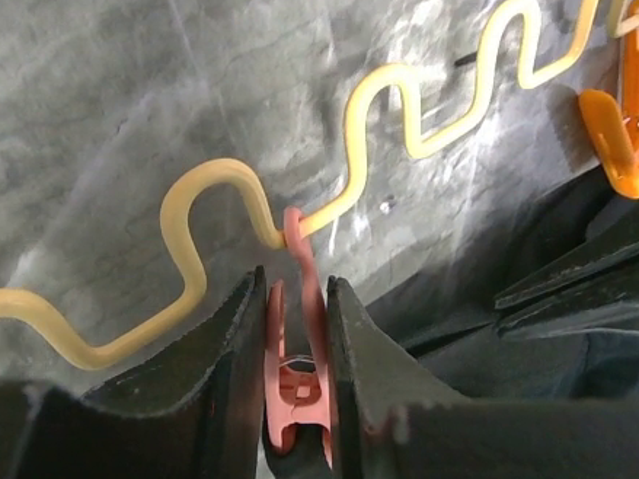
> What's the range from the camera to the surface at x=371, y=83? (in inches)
5.8
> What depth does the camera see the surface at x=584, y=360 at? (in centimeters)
27.1
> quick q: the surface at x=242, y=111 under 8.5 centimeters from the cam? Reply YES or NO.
NO.
